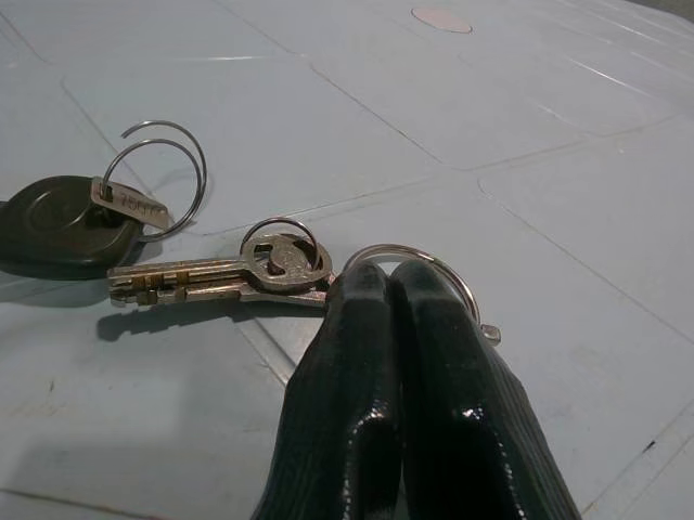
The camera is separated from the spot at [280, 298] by 4.1 in.
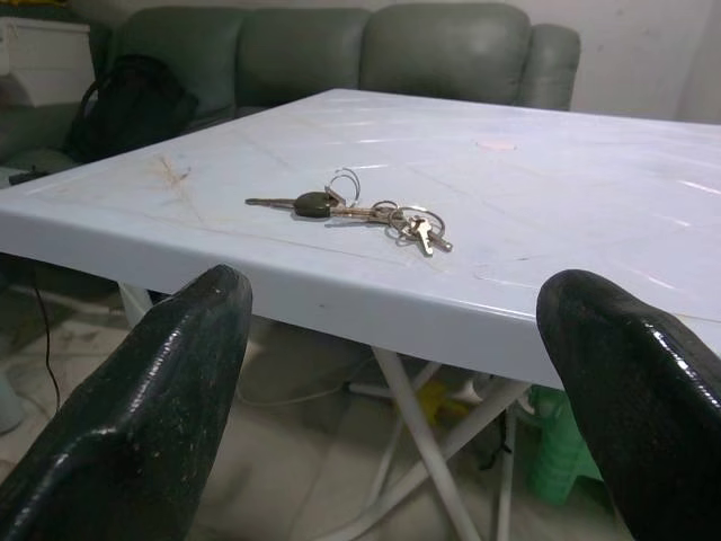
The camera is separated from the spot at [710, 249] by 11.5 in.
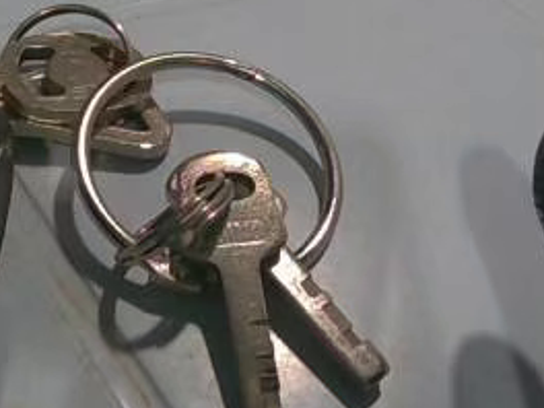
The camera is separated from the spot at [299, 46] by 5.6 in.
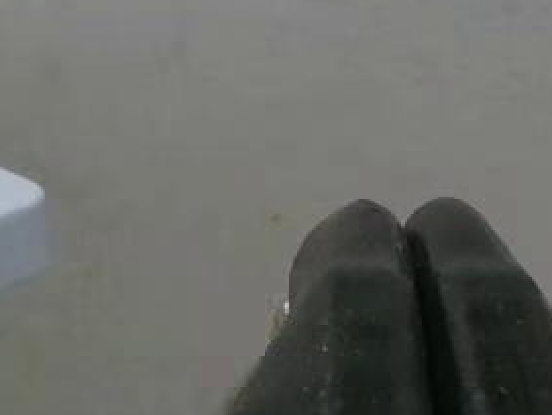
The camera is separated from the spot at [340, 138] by 20.7 in.
